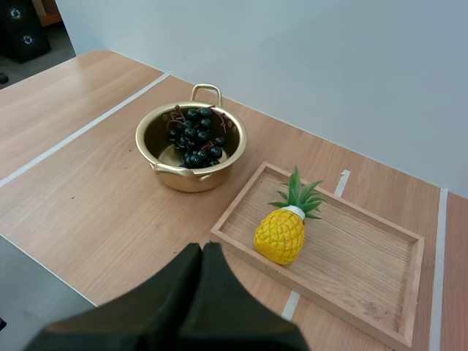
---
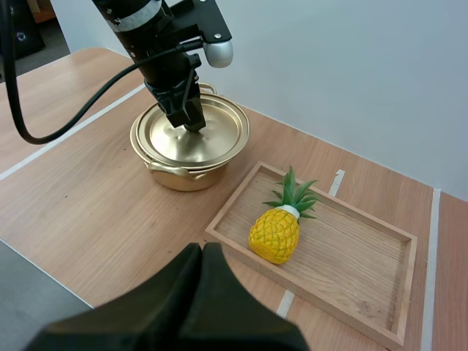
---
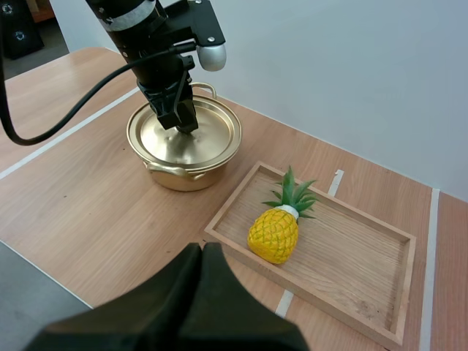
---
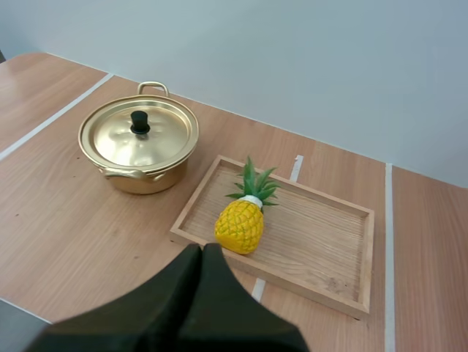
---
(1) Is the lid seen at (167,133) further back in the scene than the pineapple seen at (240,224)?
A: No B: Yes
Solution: B
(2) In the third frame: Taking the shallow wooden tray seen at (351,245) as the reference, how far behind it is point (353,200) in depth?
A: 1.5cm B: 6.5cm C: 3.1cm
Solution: B
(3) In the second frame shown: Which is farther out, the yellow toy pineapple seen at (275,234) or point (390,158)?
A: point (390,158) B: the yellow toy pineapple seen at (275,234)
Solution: A
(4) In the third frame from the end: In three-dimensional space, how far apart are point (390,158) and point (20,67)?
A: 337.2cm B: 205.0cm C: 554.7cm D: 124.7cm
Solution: B
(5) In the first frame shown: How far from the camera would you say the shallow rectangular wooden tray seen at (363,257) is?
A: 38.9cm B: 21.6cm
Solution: A
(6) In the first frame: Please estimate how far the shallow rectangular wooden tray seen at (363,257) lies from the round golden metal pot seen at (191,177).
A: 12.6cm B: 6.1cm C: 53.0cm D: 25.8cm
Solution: D
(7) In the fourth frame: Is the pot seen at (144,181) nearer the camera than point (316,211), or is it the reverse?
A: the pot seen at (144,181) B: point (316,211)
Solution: A
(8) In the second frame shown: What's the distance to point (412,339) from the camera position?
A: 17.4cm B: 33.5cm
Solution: B
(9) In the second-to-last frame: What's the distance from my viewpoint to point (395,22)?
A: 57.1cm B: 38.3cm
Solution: B
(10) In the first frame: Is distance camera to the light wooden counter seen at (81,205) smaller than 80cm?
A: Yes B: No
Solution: A
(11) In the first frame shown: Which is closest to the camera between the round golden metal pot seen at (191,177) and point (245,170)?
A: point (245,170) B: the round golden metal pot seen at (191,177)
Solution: B
